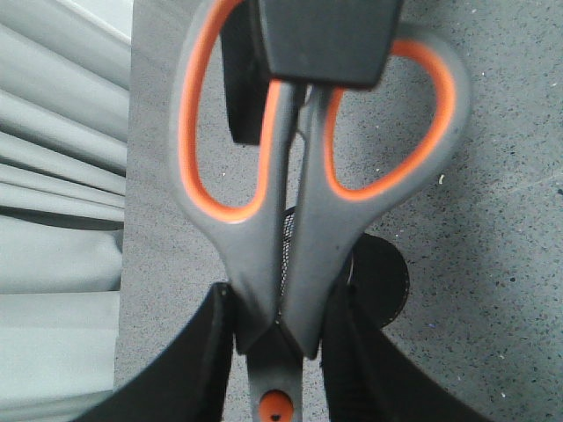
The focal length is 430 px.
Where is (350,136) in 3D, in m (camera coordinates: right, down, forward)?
(0.070, -0.058, 0.444)

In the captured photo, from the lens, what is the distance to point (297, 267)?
0.109m

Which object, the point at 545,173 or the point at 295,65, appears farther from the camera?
the point at 545,173

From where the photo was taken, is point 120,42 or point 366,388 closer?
point 366,388

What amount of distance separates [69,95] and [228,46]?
656mm

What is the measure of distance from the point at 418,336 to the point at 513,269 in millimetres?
87

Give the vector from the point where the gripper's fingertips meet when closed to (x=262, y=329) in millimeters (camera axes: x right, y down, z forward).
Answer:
(-5, 2, -6)

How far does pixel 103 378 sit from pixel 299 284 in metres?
0.547

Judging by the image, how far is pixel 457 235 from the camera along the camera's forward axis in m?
0.346

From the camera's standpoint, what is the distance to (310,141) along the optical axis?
104 mm

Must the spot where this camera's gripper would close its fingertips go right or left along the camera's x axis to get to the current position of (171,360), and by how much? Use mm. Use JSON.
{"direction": "left", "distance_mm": 19}

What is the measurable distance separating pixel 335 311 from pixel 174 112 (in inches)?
2.37

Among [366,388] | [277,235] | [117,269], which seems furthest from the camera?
[117,269]

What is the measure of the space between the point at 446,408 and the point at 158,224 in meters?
0.572

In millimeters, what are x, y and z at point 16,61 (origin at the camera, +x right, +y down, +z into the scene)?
(-397, -197, 655)

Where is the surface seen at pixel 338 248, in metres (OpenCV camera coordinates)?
(0.014, 0.014, 0.108)

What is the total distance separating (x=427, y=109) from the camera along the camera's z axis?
1.305 ft

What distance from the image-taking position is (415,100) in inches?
16.10

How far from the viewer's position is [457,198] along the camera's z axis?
0.355 metres

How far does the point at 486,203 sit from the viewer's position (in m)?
0.340

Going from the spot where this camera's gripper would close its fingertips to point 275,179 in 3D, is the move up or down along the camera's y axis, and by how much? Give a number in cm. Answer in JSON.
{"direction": "up", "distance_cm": 3.6}

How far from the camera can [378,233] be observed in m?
0.390

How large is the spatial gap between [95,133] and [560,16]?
0.636 m

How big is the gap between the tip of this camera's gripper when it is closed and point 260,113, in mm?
72

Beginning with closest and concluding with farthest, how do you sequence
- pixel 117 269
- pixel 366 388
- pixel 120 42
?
pixel 366 388 → pixel 117 269 → pixel 120 42

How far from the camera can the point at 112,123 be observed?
30.04 inches

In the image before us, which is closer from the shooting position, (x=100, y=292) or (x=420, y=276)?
(x=420, y=276)
